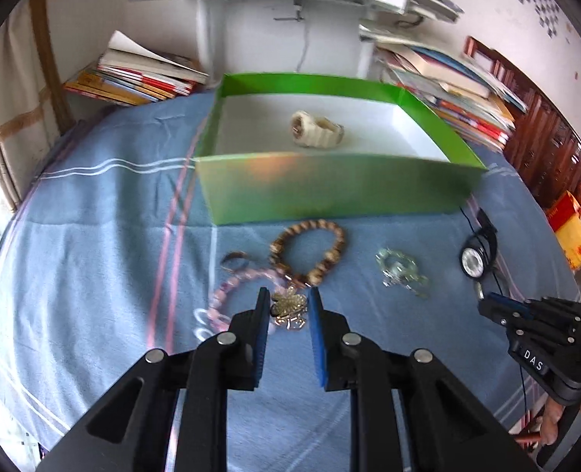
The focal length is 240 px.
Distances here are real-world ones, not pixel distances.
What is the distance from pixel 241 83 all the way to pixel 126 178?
19.3 cm

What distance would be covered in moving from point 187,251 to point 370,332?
15.8 centimetres

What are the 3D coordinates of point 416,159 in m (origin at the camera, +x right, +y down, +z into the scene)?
(0.100, -0.060, 0.162)

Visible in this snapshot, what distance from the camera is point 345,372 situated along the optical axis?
67 mm

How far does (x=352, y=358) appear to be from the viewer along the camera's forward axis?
0.07 meters

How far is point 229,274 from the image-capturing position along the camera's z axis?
0.579 feet

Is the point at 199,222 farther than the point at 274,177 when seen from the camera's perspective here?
Yes

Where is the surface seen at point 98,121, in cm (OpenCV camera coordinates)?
(-40.1, -23.9, 32.9)

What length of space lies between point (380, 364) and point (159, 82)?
49.7 cm

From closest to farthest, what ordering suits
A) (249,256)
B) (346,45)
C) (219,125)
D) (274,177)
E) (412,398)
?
1. (412,398)
2. (274,177)
3. (249,256)
4. (219,125)
5. (346,45)

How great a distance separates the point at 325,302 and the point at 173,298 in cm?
11.5

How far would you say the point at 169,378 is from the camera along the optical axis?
61 mm

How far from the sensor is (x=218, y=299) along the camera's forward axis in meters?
0.16

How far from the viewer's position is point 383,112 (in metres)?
0.32

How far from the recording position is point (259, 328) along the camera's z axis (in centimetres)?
8.6

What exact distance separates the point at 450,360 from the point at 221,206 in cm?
22.8

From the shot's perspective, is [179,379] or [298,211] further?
[298,211]

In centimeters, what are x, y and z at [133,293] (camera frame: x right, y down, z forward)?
(-12.6, 4.7, 15.6)

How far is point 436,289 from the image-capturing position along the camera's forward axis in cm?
17.9

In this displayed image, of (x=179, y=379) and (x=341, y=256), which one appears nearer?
(x=179, y=379)

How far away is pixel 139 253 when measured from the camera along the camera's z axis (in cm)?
17.7

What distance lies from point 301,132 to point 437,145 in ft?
0.59

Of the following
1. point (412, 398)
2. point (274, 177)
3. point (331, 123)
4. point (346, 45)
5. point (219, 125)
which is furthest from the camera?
point (346, 45)
